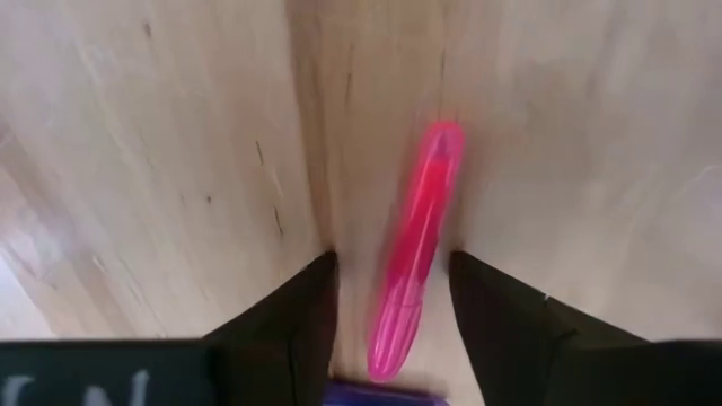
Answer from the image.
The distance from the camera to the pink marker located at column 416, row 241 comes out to 0.094 m.
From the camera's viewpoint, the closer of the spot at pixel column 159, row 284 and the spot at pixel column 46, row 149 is the spot at pixel column 46, row 149.
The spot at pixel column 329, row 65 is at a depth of 0.074 m.
